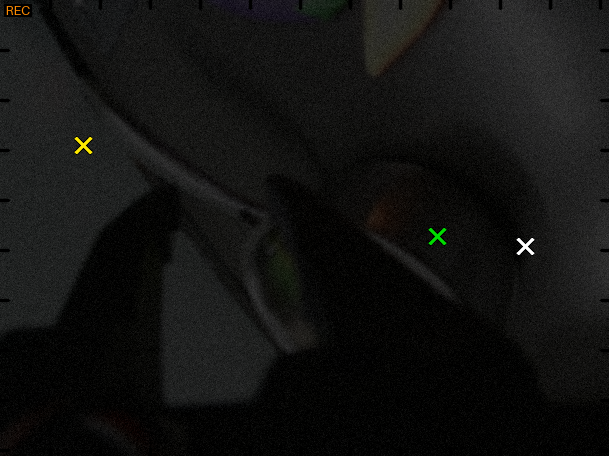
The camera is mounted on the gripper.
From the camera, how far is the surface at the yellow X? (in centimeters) 53.4 cm, roughly.
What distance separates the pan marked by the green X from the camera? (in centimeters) About 26.2 cm from the camera.
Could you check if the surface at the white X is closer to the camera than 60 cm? Yes.
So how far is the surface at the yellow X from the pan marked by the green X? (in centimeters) Close to 47.5 cm.
